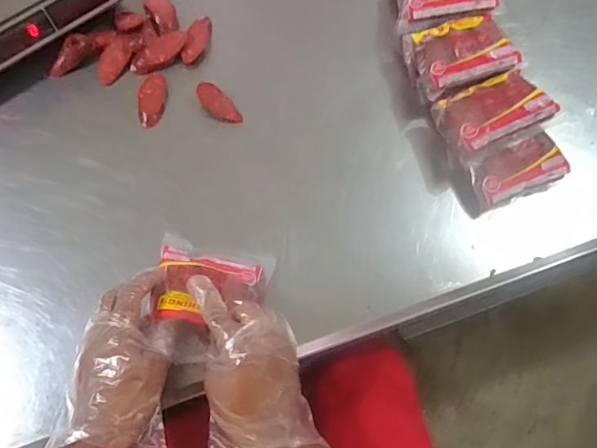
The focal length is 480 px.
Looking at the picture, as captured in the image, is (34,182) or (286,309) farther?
(34,182)

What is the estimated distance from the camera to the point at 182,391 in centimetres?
57.9

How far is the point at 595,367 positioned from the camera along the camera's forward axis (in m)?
1.36

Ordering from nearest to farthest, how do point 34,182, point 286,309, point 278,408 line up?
point 278,408 → point 286,309 → point 34,182

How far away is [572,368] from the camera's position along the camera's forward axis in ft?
4.42

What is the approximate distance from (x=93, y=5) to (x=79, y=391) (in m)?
0.56

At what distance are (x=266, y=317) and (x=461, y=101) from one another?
0.39m

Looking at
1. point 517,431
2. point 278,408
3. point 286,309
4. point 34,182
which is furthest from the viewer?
point 517,431

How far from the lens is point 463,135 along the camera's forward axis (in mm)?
638

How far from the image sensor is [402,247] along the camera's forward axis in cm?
63.9

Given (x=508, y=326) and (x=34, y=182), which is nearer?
(x=34, y=182)

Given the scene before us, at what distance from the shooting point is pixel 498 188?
25.40 inches

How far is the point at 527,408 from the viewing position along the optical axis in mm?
1318

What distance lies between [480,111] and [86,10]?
23.39 inches

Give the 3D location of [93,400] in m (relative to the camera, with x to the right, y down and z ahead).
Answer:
(-0.203, 0.175, 0.476)

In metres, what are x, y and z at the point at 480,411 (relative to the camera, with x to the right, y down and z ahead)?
(0.491, 0.506, 1.309)

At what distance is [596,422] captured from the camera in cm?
131.9

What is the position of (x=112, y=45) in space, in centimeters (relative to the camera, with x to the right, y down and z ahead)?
(-28.8, -27.6, 73.4)

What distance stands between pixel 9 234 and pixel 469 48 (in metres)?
0.68

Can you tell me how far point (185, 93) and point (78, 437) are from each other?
479 millimetres

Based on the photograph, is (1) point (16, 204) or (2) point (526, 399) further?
(2) point (526, 399)

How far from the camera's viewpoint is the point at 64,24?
71.1 cm

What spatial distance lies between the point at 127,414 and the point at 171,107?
0.43m
